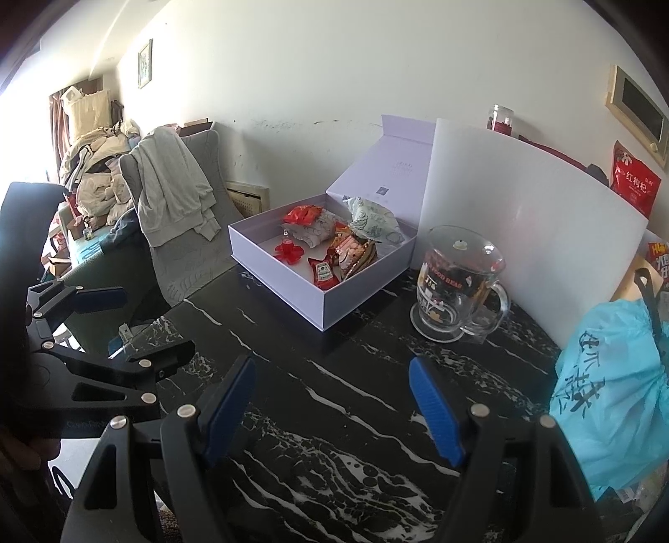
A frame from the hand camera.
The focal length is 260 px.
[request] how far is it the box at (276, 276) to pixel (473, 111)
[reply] About 58.9cm, straight-line.
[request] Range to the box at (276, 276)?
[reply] Roughly 32.7cm.
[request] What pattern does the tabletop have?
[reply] White marble-like veins on black
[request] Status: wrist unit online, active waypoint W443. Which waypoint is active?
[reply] The active waypoint is W443.
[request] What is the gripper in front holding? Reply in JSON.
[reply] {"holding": null}
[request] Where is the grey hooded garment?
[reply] The grey garment is draped over the back of the grey chair.
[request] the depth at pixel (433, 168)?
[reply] The depth is 32.0cm.
